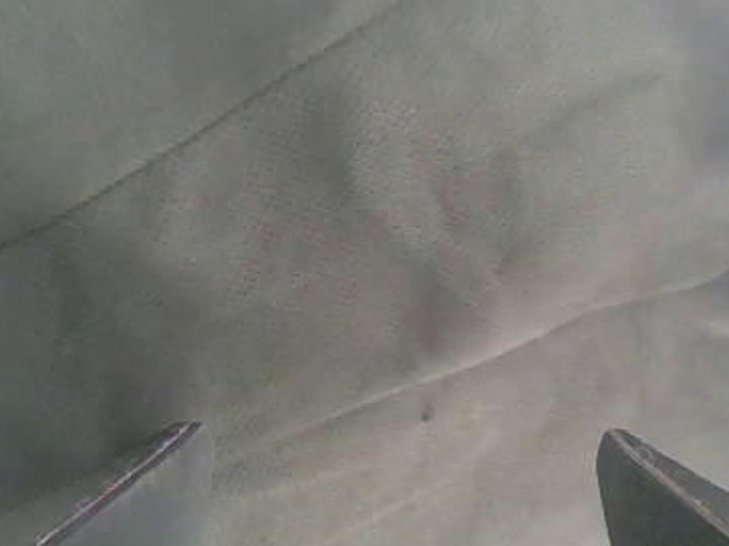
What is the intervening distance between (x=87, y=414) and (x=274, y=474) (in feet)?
0.148

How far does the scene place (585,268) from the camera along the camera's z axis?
186 mm

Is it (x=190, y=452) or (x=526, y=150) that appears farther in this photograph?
(x=526, y=150)

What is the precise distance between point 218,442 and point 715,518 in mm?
107

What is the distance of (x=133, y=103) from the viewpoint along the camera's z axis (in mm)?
132

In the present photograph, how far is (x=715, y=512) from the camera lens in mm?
94

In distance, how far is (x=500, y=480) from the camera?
0.686ft

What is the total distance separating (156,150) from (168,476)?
0.178 ft

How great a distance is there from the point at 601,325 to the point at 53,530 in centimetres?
14.4

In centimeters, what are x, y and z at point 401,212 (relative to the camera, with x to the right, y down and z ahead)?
(0.8, -1.2, 16.0)

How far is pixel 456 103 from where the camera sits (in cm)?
15.4

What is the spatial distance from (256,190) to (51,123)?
0.036m

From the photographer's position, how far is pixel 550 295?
18.5cm

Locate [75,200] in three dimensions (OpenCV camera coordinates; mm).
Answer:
(-48, -12, 136)

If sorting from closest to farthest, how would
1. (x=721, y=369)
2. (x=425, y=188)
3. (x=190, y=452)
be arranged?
(x=190, y=452) → (x=425, y=188) → (x=721, y=369)

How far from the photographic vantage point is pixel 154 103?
5.26 inches

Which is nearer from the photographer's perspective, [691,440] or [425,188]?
[425,188]

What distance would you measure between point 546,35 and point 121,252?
0.294ft

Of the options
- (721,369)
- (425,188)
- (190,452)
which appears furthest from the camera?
(721,369)

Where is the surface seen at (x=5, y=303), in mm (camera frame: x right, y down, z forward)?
(-62, 5, 139)

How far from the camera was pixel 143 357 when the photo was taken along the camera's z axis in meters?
0.153

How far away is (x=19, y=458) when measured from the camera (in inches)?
6.00
